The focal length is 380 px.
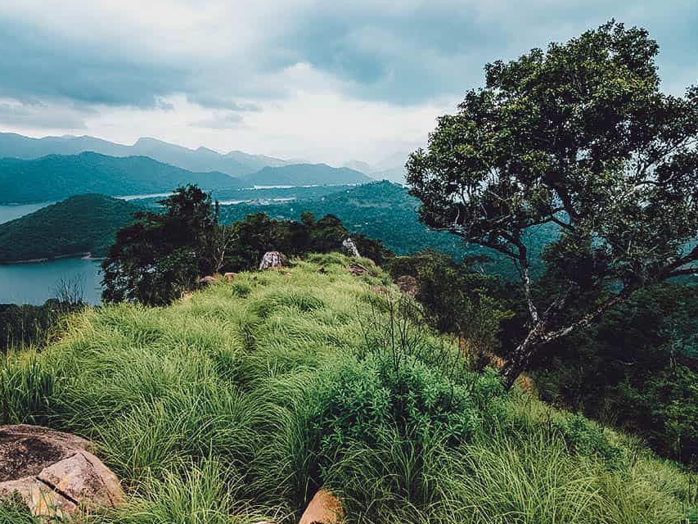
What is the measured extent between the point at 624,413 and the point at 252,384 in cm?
2051

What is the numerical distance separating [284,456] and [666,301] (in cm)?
2601

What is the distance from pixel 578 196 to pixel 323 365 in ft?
23.2

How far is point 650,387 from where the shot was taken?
18376mm

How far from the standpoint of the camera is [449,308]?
1191 centimetres

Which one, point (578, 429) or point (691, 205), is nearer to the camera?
point (578, 429)

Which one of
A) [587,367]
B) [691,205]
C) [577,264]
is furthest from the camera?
[587,367]

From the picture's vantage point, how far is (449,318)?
10608mm

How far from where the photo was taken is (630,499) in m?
2.58

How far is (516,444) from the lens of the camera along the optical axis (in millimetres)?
3411

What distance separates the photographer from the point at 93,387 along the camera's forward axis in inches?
167

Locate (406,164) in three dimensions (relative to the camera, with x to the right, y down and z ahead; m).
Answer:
(1.58, -2.61, 9.63)

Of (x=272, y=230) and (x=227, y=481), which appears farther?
(x=272, y=230)

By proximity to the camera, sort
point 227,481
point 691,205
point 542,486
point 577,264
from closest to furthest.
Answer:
1. point 542,486
2. point 227,481
3. point 691,205
4. point 577,264

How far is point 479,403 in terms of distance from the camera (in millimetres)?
4077

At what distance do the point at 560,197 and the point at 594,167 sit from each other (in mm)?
1062

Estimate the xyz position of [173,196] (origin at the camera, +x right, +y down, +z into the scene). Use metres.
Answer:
(-11.32, -4.46, 26.31)

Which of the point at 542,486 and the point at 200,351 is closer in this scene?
the point at 542,486

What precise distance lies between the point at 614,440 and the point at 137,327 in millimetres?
9073

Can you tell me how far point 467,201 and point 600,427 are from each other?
5.92m

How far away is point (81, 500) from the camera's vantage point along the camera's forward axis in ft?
9.55

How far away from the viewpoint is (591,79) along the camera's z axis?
737cm

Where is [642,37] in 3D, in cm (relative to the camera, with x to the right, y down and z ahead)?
(725, -554, 801)
